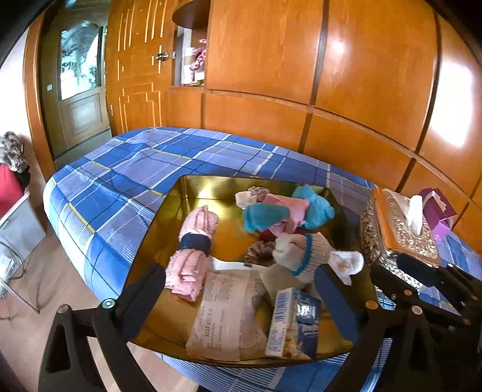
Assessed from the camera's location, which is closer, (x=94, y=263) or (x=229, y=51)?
(x=94, y=263)

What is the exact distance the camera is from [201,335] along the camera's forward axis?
0.145 m

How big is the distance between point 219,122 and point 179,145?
7.69 inches

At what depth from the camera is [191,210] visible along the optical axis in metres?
0.322

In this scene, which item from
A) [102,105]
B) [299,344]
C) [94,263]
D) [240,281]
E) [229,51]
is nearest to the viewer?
[299,344]

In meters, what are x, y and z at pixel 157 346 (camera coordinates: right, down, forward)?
(-0.089, 0.148, 0.146)

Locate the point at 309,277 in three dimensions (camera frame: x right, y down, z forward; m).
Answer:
(0.072, 0.069, 0.174)

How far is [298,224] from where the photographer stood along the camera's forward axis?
238 millimetres

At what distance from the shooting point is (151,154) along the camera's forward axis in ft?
1.580

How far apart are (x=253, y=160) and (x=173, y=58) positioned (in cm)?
106.4

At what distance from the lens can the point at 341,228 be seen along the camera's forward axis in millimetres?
260

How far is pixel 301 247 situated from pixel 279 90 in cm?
50.9

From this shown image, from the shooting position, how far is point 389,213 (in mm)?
203

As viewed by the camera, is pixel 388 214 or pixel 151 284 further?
pixel 388 214

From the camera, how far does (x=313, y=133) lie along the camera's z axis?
51.4 centimetres

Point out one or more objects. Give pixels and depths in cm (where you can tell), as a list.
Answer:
- pink cloth (298, 210): 23.2 cm
- navy band (192, 241)
- gold tray (192, 193): 33.5 cm
- paper slip (222, 313): 15.6 cm
- blue cuff (308, 248): 17.1 cm
- tissue pack (297, 323): 14.4 cm

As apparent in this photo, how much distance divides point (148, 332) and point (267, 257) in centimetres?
17.5

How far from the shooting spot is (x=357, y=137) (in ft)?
1.473
